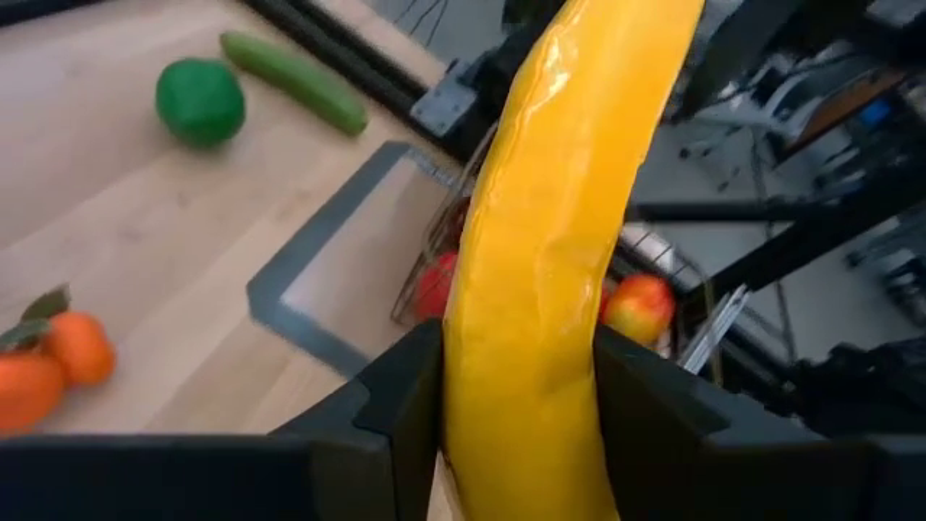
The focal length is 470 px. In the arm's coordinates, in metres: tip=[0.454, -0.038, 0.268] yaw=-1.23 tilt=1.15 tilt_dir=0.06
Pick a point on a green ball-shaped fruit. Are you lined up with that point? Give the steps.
Green ball-shaped fruit: pixel (200, 96)
Where the gripper would land, going straight down: (510, 346)
Gap right in the picture ≈ -0.142 m
Gap up in the picture ≈ 0.290 m
Picture right, in the arm's axes = (cos(yaw), sin(yaw)) = (cos(-1.23), sin(-1.23)) = (0.334, -0.942)
Picture up, in the arm's axes = (-sin(yaw), cos(yaw)) = (0.942, 0.334)
Move = gap right * picture right + gap up * picture up = -0.142 * (0.334, -0.942) + 0.290 * (0.942, 0.334) = (0.226, 0.231) m
Goal = tip + move = (0.454, -0.038) + (0.226, 0.231) = (0.680, 0.193) m
Distance to move = sqrt(0.226^2 + 0.231^2) = 0.323 m
Lined up (within 0.02 m)? 0.323 >= 0.02, so no
